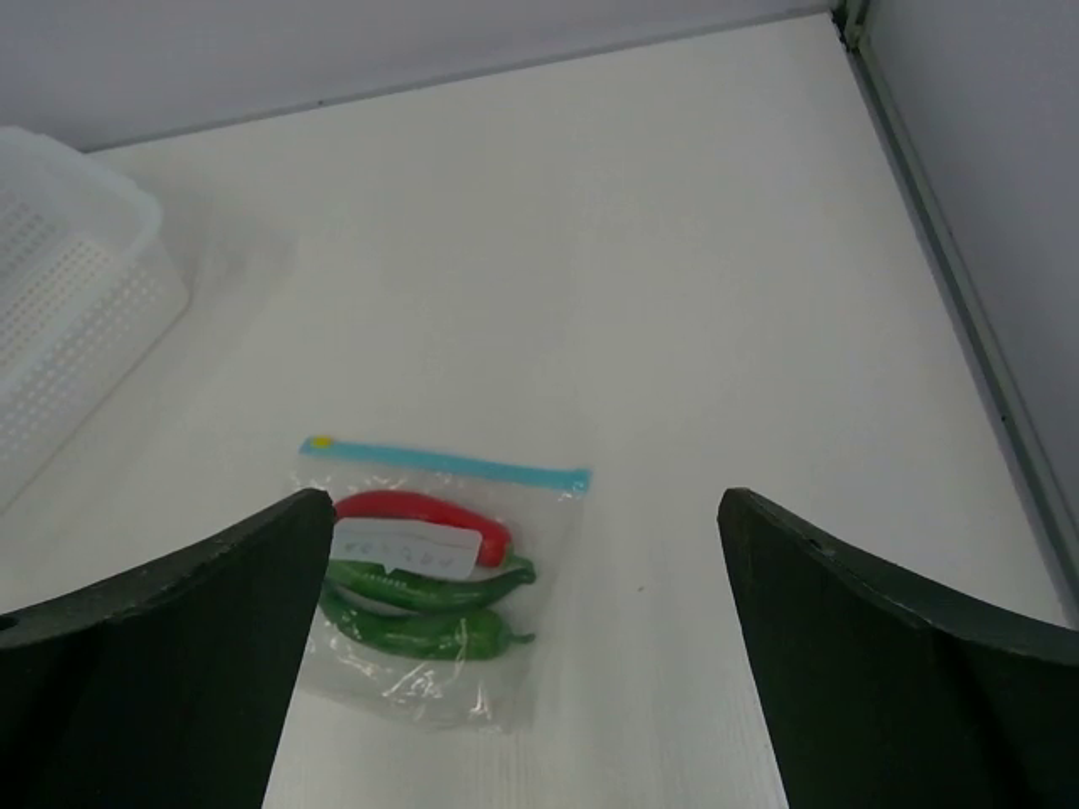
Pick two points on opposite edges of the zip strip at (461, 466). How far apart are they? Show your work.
Physical span: about 23.2 cm
Opposite edges: (300, 447), (588, 482)
Span in the image = sqrt((588 - 300)^2 + (482 - 447)^2) = 290 px
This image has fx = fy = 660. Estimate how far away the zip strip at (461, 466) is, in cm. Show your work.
Depth = focal length * physical span / span in the image = 660 * 23.2 / 290 = 52.8 cm
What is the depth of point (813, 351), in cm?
48.9
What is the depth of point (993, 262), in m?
0.47
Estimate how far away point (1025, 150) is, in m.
0.43
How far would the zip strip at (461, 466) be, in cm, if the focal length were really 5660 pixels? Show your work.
Depth = focal length * physical span / span in the image = 5660 * 23.2 / 290 = 452.8 cm
